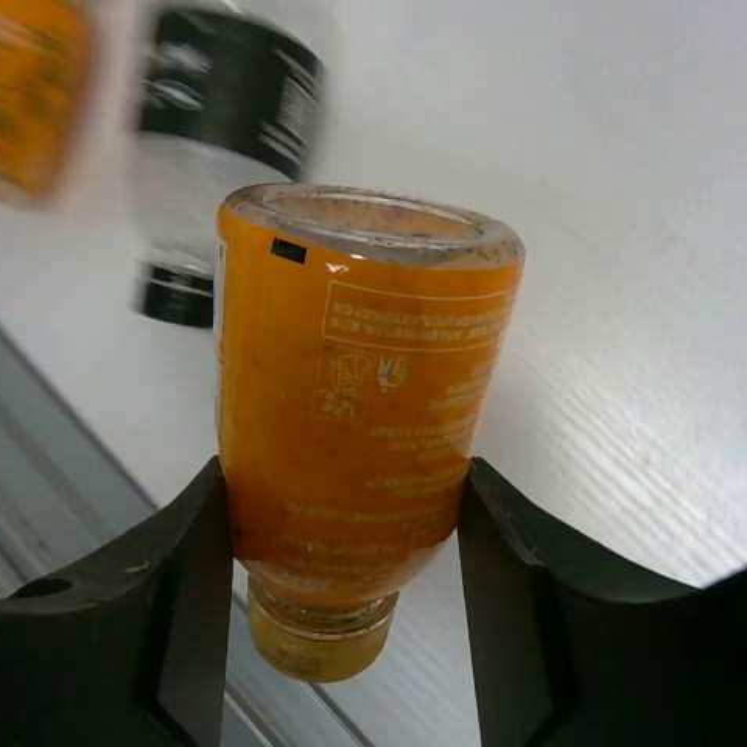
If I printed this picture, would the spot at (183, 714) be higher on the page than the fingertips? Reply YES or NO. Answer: NO
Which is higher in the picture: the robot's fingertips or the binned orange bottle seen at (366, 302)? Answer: the binned orange bottle seen at (366, 302)
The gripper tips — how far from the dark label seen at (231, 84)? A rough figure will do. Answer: 5 in
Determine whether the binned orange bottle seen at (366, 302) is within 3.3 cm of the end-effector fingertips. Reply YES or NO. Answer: NO
